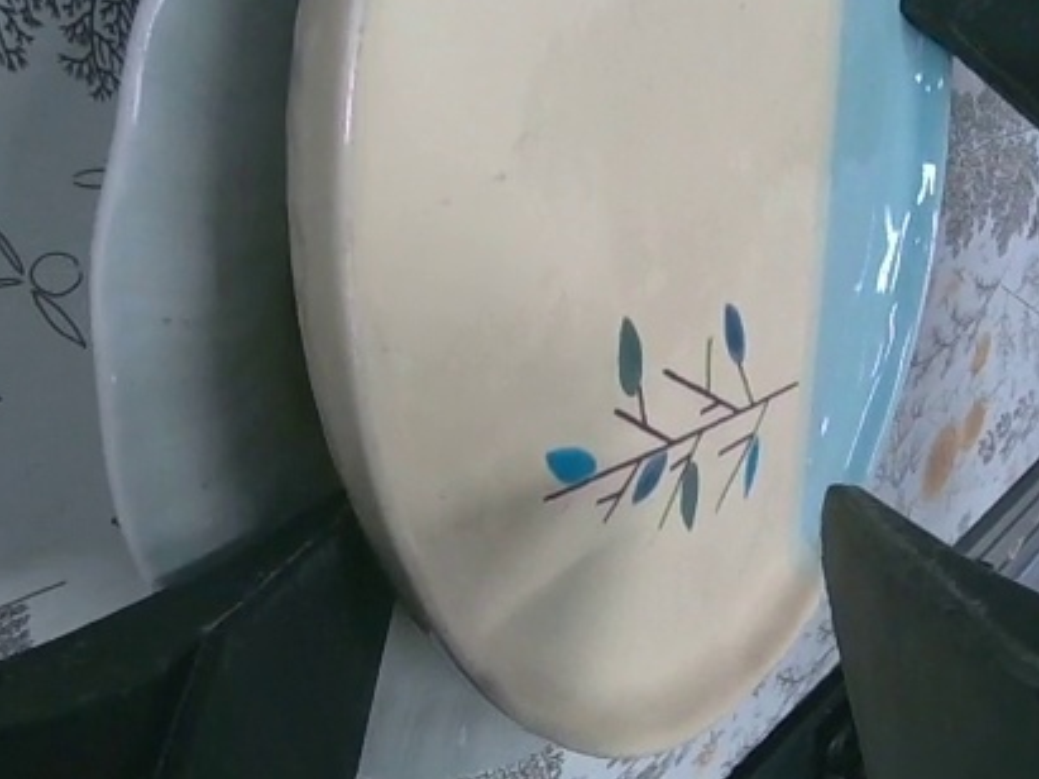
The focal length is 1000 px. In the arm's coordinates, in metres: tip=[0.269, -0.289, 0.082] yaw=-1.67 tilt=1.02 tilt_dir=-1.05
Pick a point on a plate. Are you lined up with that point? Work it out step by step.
Plate: pixel (618, 99)
Where the gripper would land, going straight down: (588, 499)
Offset right in the image ≈ 0.014 m
Offset up in the image ≈ 0.058 m
Image right, in the arm's axes = (cos(yaw), sin(yaw)) = (cos(-1.67), sin(-1.67)) = (-0.099, -0.995)
Image up, in the arm's axes = (-sin(yaw), cos(yaw)) = (0.995, -0.099)
Move = offset right × image right + offset up × image up = 0.014 × (-0.099, -0.995) + 0.058 × (0.995, -0.099) = (0.056, -0.020) m
Target = tip + move = (0.269, -0.289) + (0.056, -0.020) = (0.325, -0.309) m
Distance to move = √(0.056² + (-0.020)²) = 0.059 m
Lined up (within 0.02 m)? 0.059 ≥ 0.02, so no
